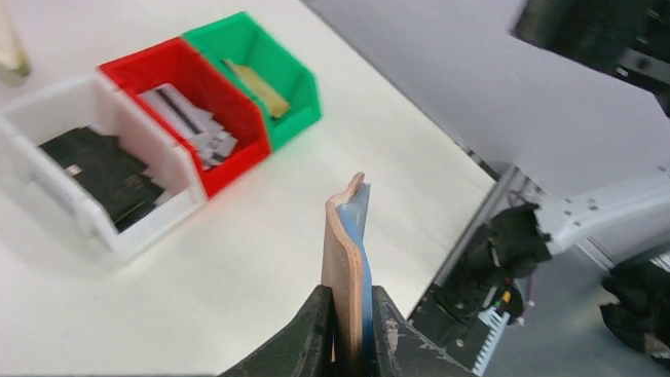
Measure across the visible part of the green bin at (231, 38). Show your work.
Physical span: about 18.2 cm
Edges: (219, 20), (306, 127)
Apparent span = sqrt((306 - 219)^2 + (127 - 20)^2) = 138 px
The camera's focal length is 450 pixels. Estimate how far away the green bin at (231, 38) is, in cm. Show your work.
Distance = focal length * physical span / apparent span = 450 * 18.2 / 138 = 59.3 cm
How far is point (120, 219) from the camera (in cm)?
47.2
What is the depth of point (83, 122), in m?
0.504
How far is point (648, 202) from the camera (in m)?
0.520
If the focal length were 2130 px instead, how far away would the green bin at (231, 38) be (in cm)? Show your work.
Distance = focal length * physical span / apparent span = 2130 * 18.2 / 138 = 280.9 cm
